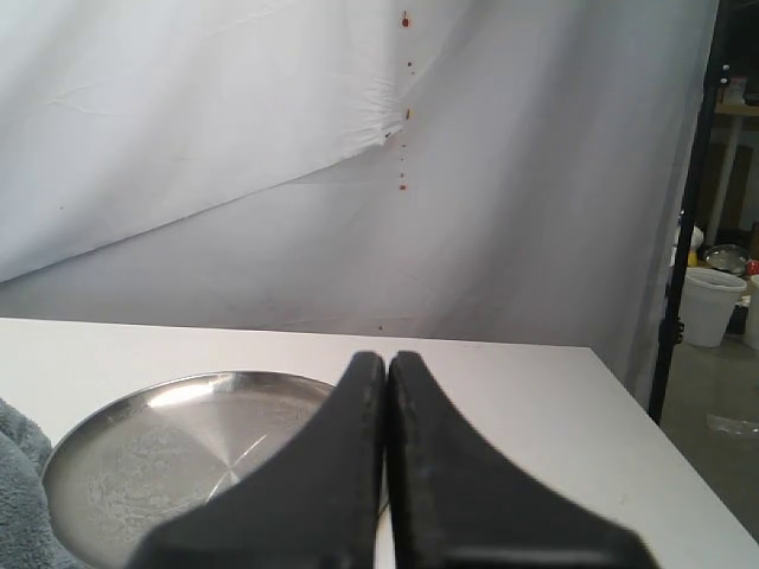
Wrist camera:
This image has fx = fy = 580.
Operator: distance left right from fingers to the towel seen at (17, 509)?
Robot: I'd say 19.3 cm left.
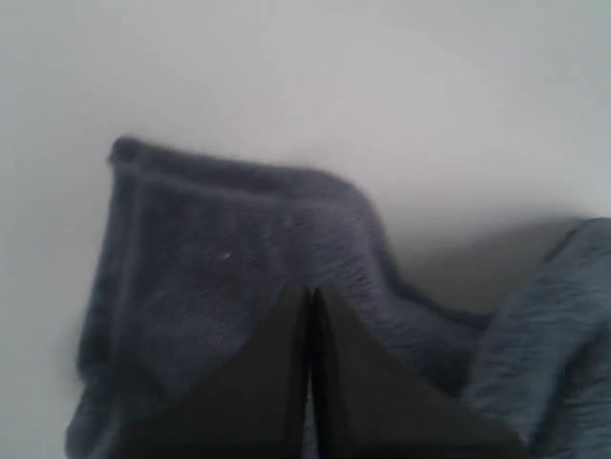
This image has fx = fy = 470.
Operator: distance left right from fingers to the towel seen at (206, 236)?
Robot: I'd say 5.5 cm left.
